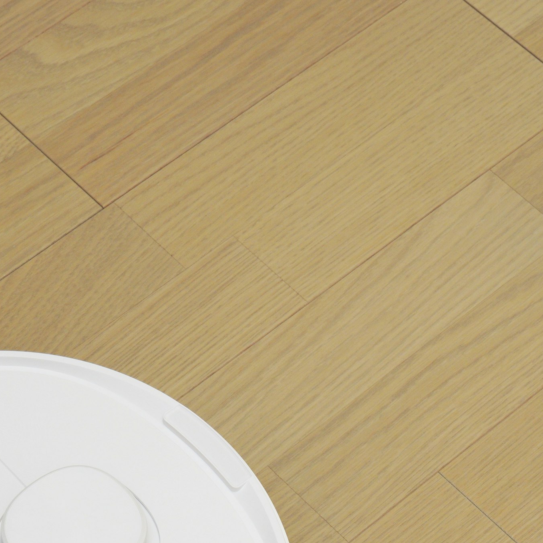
Judging by depth only, is point (x=402, y=217) nearer to the viewer than the round sensor dome on vacuum? (Y/N)
N
Order point (x=224, y=283) and point (x=71, y=516) by distance to the camera: which is closest?
Point (x=71, y=516)
i need the depth for point (x=53, y=445)
43.7 inches
What's the length of the vector from point (x=71, y=516) to the round sensor dome on vacuum @ (x=74, y=532)?
0.4 inches
Tell me the distance between point (x=402, y=217) and point (x=224, y=283).
5.1 inches
